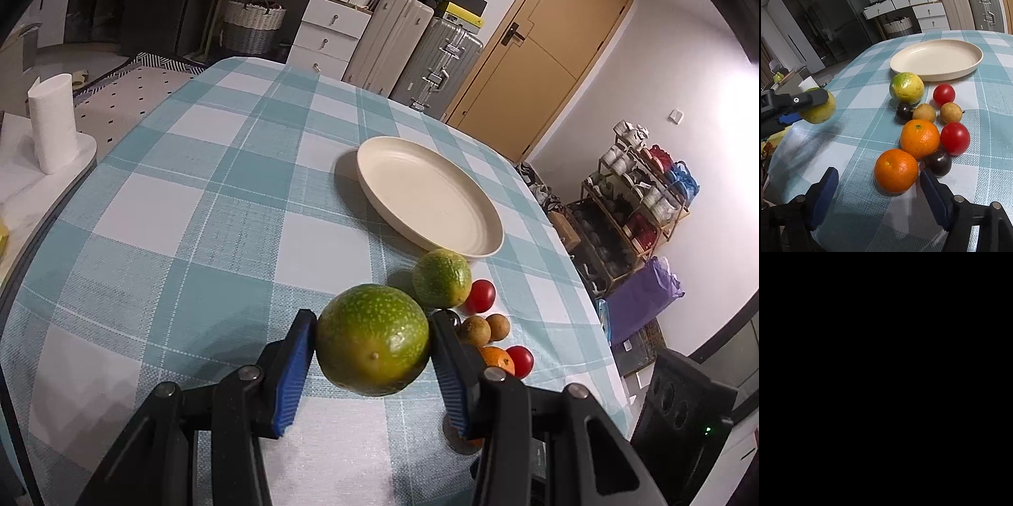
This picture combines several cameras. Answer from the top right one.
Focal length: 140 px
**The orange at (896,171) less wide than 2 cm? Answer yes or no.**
No.

